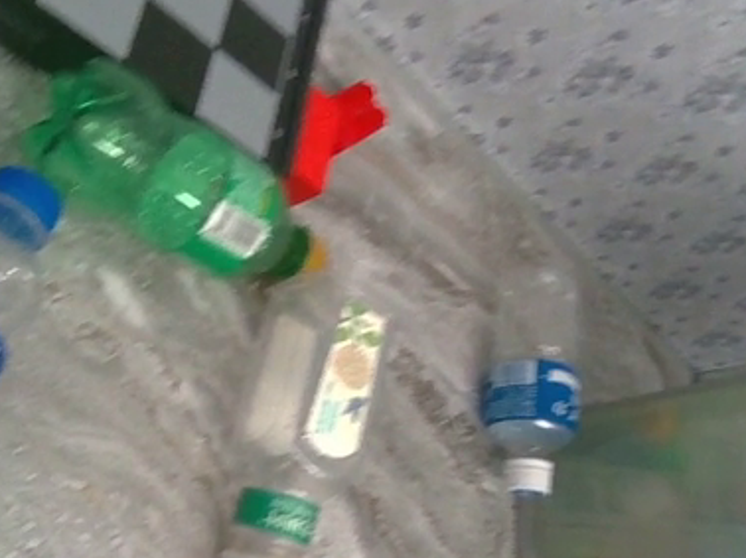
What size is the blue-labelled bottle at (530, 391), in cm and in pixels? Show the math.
Real size ≈ 16.5 cm
Edge pixels: (530, 267), (530, 493)
Size in pixels = 493 - 267 = 226 px
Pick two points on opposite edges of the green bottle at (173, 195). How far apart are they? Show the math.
Real size ≈ 5.7 cm
Edge pixels: (147, 241), (212, 130)
Size in pixels = √((212 - 147)² + (241 - 130)²) = 129 px
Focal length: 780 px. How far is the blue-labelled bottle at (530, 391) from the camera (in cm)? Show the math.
Distance from the camera = focal length × real size / size in pixels = 780 × 16.5 / 226 = 56.9 cm
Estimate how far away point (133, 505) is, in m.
0.354
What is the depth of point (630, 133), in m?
0.608
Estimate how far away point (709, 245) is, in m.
0.717
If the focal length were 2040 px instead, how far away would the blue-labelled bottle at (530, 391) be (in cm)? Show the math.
Distance from the camera = focal length × real size / size in pixels = 2040 × 16.5 / 226 = 148.9 cm
